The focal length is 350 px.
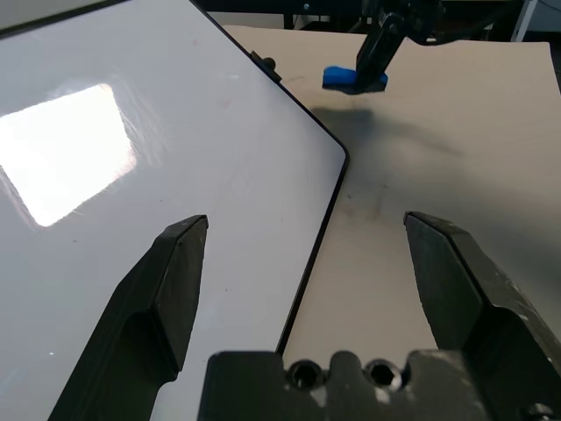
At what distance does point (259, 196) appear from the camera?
22.9 centimetres

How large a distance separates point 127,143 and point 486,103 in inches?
15.73

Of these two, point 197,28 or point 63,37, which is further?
point 197,28

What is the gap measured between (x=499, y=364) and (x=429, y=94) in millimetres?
421

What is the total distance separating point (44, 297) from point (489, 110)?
1.442 feet

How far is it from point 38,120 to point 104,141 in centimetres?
2.9

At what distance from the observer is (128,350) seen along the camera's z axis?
72 millimetres

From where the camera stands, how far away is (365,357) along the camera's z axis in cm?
17.8

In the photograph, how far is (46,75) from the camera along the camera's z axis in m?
0.172

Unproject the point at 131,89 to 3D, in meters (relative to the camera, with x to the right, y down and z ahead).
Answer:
(-0.087, -0.072, 0.202)

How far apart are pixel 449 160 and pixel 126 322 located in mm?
320

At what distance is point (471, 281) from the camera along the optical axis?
0.080 metres

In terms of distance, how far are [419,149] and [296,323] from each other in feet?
0.742

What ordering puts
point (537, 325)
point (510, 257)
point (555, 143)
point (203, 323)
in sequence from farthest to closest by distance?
point (555, 143)
point (510, 257)
point (203, 323)
point (537, 325)

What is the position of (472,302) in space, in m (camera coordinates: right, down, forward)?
(0.044, 0.020, 0.078)

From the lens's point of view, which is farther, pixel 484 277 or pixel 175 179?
pixel 175 179

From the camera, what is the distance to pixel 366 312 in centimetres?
19.9

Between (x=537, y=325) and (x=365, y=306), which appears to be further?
(x=365, y=306)

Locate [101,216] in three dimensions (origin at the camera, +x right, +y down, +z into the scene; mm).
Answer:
(-82, 2, 158)

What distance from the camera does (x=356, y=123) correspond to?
0.382 meters

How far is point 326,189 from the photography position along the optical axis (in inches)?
11.05

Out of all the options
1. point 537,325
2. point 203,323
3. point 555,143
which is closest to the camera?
point 537,325

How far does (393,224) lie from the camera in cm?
25.7
